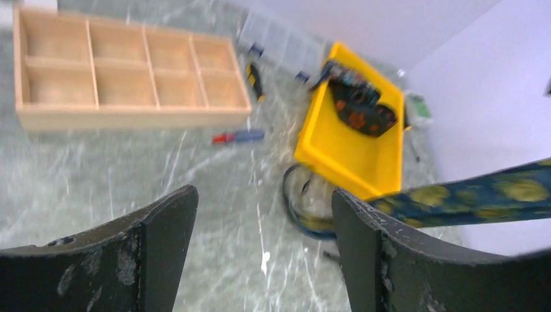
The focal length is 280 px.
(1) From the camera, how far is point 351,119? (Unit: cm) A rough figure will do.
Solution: That's 67 cm.
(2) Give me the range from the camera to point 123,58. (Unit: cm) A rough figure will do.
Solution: I'd say 45 cm.
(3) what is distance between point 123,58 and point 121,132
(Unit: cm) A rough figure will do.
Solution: Around 13 cm.
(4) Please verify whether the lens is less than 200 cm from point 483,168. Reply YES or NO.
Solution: YES
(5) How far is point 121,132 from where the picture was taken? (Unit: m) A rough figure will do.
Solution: The camera is 0.41 m from point 121,132.
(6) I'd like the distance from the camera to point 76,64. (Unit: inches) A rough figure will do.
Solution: I'd estimate 15 in.
